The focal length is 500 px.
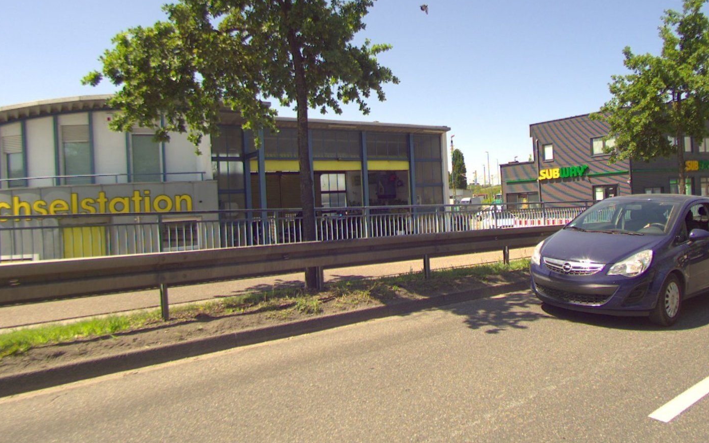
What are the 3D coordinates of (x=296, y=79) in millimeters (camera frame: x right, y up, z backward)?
(-970, 2288, -8301)

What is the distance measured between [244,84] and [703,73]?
11.9m

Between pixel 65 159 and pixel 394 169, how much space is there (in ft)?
49.4

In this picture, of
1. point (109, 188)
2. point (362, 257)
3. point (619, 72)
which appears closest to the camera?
point (362, 257)

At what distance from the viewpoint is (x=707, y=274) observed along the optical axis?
6161mm

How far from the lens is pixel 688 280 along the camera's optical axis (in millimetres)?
5852

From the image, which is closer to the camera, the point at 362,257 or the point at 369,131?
the point at 362,257

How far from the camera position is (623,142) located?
49.1 feet

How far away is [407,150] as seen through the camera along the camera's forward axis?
87.8 feet

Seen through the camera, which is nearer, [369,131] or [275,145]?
[275,145]

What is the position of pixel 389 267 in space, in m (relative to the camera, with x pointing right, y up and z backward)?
(0.71, -0.88, -10.13)

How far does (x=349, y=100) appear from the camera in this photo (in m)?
9.46

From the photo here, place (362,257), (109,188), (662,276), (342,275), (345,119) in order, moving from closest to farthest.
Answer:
(662,276) → (362,257) → (342,275) → (109,188) → (345,119)

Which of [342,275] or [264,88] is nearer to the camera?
[264,88]

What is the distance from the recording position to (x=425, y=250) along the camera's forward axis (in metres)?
7.36

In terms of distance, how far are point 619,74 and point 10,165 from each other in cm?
2082

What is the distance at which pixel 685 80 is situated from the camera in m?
13.2

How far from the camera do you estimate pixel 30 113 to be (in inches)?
704

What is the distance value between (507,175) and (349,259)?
34803mm

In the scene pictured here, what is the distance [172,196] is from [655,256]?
15474 mm

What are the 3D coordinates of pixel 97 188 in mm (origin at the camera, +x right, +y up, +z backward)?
(-8499, 1065, -16789)

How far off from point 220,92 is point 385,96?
3.02 m

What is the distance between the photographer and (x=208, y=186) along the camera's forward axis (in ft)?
59.4
